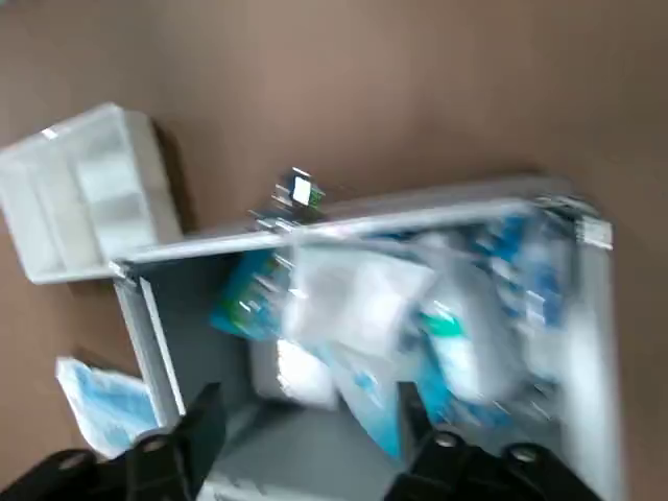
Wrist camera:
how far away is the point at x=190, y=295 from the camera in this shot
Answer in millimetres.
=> 276 millimetres.
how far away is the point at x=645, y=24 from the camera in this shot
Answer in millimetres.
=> 200 millimetres.
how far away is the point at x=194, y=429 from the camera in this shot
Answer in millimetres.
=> 112 millimetres.
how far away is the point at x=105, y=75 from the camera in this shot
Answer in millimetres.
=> 374 millimetres.
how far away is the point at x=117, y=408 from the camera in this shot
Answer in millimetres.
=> 479 millimetres.
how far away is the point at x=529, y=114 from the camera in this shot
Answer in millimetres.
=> 231 millimetres.
